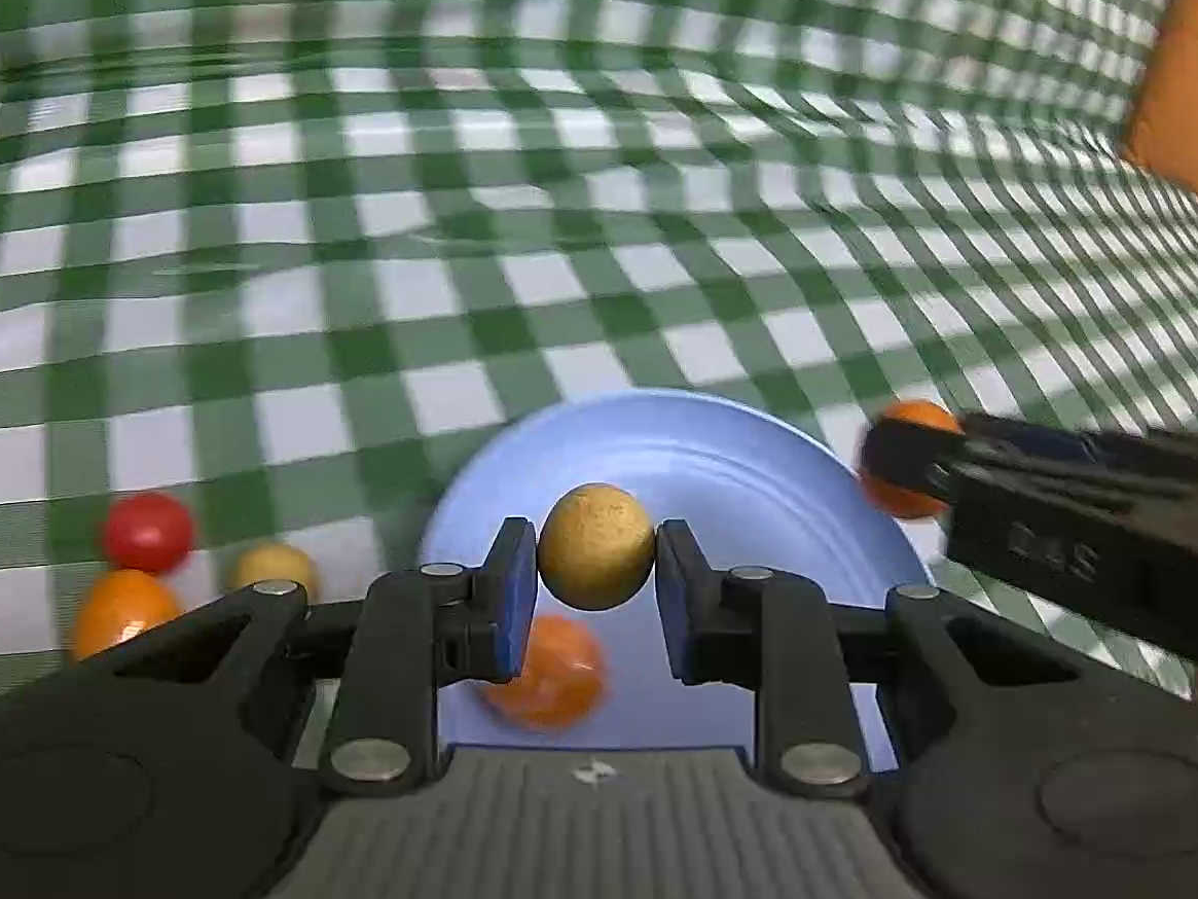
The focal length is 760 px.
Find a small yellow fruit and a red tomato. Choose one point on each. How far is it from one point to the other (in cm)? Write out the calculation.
Small yellow fruit: at (600, 531), depth: about 13.9 cm
Red tomato: at (148, 527), depth: about 21.4 cm
Gap in the image plane: about 15.0 cm
Depth gap = 21.4 - 13.9 = 7.5 cm
Distance = sqrt(gap in the image plane^2 + depth gap^2) = sqrt(15.0^2 + 7.5^2) = 16.8 cm
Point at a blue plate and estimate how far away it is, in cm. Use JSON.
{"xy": [760, 490], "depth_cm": 30.9}
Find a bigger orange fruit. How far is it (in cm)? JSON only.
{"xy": [891, 494], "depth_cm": 20.3}
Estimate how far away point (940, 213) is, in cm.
54.4
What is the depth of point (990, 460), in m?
0.166
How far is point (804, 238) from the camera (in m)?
0.449
